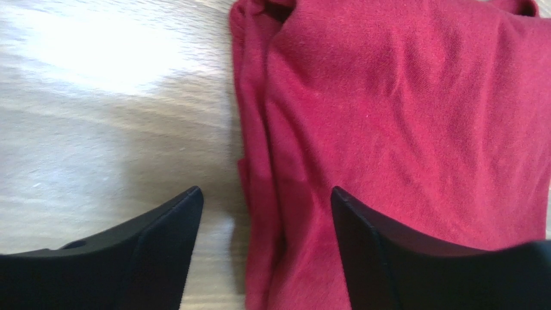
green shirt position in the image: no green shirt in view
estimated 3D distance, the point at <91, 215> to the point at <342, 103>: 0.144 m
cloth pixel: <265, 200>
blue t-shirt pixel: no blue t-shirt visible
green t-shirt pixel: not in the image
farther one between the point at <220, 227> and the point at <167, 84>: the point at <220, 227>
